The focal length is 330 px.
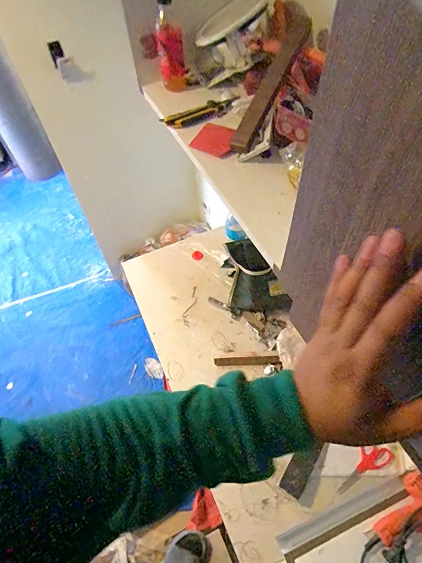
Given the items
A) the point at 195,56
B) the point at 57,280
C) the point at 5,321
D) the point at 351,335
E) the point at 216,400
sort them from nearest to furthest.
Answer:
the point at 351,335 → the point at 216,400 → the point at 195,56 → the point at 5,321 → the point at 57,280

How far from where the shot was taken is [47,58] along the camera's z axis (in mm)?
1180

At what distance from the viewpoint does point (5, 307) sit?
2350 millimetres

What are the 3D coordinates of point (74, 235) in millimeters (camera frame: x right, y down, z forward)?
(-1077, -365, 2605)

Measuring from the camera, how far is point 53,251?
101.24 inches

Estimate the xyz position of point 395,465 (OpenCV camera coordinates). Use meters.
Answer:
(0.474, 0.471, 0.845)

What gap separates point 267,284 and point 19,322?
1938mm

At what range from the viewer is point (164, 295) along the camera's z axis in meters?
1.200

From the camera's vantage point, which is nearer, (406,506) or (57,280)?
(406,506)

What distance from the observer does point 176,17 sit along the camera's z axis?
2.356ft

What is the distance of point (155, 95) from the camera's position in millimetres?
835

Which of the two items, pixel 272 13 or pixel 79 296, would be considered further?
pixel 79 296

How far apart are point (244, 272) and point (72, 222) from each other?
2042 mm

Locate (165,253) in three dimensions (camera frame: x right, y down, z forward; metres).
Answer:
(-0.178, -0.109, 1.295)

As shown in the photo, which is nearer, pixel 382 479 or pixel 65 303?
pixel 382 479

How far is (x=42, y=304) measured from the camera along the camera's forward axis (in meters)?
2.327

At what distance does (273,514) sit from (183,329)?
57.8 cm

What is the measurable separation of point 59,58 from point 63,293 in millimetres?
1557

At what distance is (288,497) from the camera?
826mm

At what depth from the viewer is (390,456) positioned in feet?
2.822

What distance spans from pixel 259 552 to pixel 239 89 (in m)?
1.079

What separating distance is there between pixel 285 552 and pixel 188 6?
4.063 ft

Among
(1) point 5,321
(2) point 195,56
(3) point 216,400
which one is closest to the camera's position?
(3) point 216,400
